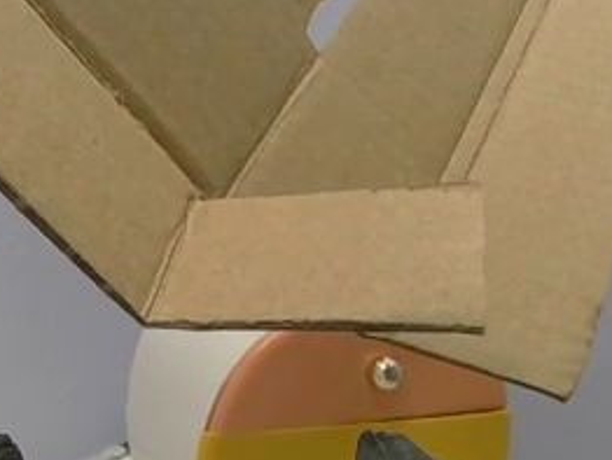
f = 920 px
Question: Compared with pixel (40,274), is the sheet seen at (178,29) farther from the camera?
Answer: no

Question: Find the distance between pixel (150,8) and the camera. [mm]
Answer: about 134 mm

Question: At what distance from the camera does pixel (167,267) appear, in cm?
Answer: about 12 cm

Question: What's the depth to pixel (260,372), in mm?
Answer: about 537 mm

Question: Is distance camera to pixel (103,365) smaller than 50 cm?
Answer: no

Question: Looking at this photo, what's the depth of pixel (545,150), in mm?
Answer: about 166 mm

